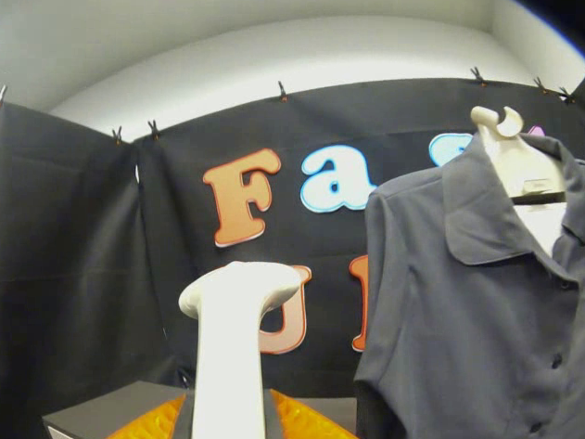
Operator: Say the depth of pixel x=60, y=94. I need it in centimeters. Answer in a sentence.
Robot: Pixel x=60, y=94 lies at roughly 208.9 centimetres from the camera.
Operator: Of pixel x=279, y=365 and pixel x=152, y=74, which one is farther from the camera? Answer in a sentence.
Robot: Out of pixel x=152, y=74 and pixel x=279, y=365, the one further from the camera is pixel x=152, y=74.
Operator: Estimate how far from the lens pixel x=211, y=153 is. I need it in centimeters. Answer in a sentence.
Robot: The camera depth at pixel x=211, y=153 is 115.0 centimetres.
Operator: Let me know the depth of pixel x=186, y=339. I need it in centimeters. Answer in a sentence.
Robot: Pixel x=186, y=339 appears at a camera distance of 105.3 centimetres.
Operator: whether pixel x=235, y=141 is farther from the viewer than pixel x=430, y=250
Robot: yes
